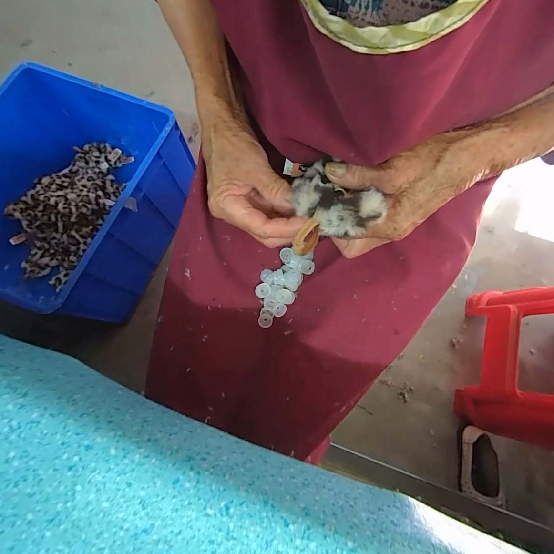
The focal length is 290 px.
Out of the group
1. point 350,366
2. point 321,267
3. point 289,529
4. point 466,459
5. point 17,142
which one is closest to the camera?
point 289,529

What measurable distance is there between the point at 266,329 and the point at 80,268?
544mm

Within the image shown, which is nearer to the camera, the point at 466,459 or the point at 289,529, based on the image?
the point at 289,529

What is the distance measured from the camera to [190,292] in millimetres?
314

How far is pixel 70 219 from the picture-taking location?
2.928ft

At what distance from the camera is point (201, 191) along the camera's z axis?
317 millimetres

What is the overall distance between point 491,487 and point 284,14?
3.438 ft

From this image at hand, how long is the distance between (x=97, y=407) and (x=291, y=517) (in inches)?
4.46

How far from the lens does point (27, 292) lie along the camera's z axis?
95.0 centimetres

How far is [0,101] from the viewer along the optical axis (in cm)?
81.9

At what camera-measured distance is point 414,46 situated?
104mm

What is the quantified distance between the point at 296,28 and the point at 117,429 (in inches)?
8.82

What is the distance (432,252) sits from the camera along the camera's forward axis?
289 millimetres

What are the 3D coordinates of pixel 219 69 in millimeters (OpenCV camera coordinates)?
(-51, -185, 259)

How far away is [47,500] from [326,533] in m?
0.13

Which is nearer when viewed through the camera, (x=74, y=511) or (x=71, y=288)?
(x=74, y=511)

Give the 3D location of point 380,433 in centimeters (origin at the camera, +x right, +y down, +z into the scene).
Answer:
(30.4, 45.3, 82.3)

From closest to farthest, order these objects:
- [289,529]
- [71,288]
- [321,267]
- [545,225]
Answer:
[289,529]
[321,267]
[71,288]
[545,225]

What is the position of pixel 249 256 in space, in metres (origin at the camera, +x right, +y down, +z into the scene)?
(-0.031, -0.025, 0.338)

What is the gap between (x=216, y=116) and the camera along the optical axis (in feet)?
0.81

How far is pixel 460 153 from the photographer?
0.18m

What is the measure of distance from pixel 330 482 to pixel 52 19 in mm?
1894

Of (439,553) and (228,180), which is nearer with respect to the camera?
(439,553)
